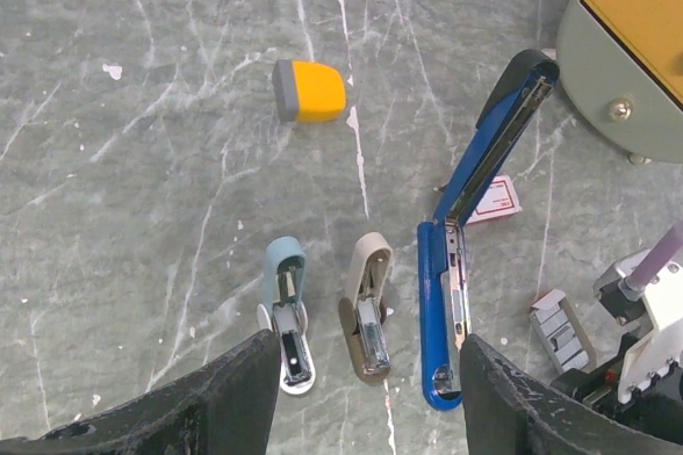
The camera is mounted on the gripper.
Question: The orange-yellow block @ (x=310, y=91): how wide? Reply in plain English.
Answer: I'd estimate 5.6 centimeters.

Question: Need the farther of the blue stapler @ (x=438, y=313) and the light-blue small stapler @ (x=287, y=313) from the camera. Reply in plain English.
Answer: My answer is the blue stapler.

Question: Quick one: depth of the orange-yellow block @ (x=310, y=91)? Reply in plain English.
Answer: Maybe 38.2 centimeters.

